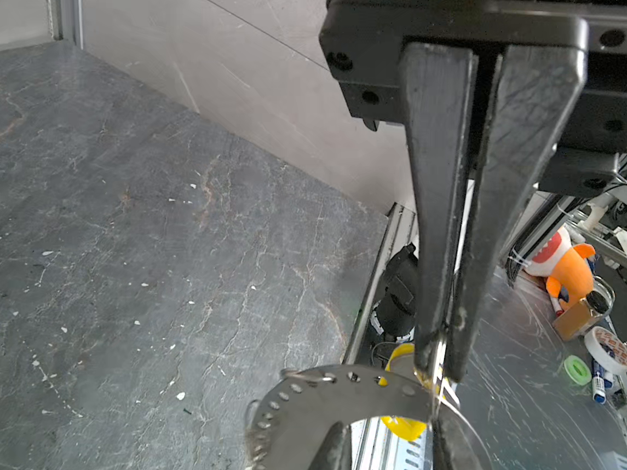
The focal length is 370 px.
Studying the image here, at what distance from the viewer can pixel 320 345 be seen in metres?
0.510

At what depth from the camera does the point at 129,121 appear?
0.711m

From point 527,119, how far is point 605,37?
0.125 feet

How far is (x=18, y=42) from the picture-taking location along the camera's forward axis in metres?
0.776

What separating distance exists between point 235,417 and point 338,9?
1.345ft

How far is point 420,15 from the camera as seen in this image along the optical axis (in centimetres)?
9.3

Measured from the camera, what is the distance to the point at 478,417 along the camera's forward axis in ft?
1.611

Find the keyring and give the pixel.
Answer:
(323, 395)

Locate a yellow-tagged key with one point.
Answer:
[402, 427]

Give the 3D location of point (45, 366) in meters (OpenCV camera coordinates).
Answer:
(-0.247, 0.117, 0.417)

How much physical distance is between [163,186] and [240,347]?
0.284 m

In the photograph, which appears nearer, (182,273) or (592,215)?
(182,273)

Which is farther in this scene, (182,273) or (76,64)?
(76,64)

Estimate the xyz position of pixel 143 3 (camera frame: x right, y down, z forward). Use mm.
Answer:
(-311, -415, 786)

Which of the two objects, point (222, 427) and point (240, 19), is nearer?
point (222, 427)

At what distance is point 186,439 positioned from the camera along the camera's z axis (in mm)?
399

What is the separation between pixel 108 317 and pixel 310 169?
0.489 metres

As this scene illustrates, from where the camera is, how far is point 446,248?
9.2cm

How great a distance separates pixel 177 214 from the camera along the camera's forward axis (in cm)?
59.8
